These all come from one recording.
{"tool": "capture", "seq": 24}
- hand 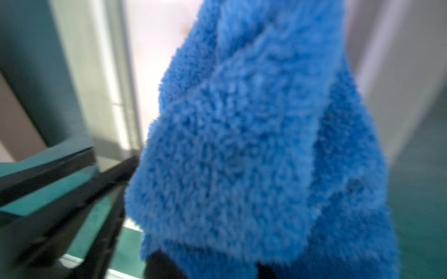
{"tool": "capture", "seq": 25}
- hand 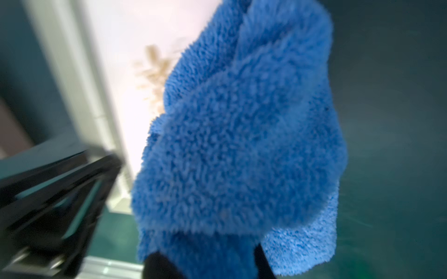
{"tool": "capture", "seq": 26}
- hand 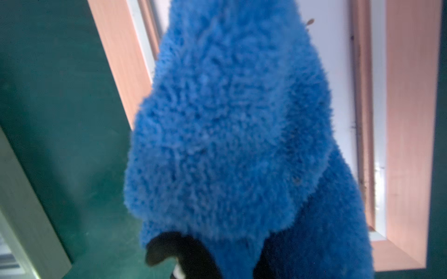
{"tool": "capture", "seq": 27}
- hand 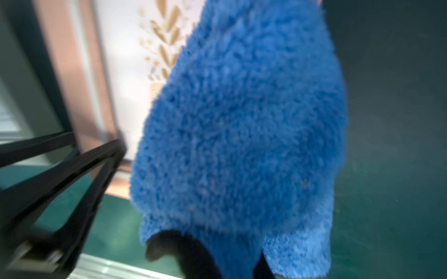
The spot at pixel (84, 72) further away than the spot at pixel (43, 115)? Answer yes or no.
no

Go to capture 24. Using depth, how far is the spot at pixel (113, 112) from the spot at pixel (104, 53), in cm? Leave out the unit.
2.9

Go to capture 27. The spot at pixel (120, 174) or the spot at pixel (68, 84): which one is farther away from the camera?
spot at pixel (120, 174)

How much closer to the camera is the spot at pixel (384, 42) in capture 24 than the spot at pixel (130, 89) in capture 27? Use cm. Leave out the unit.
4.9

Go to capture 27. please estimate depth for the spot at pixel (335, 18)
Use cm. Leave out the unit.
8.1

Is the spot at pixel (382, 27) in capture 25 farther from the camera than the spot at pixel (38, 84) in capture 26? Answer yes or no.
no

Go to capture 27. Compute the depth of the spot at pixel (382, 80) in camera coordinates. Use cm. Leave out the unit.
8.7

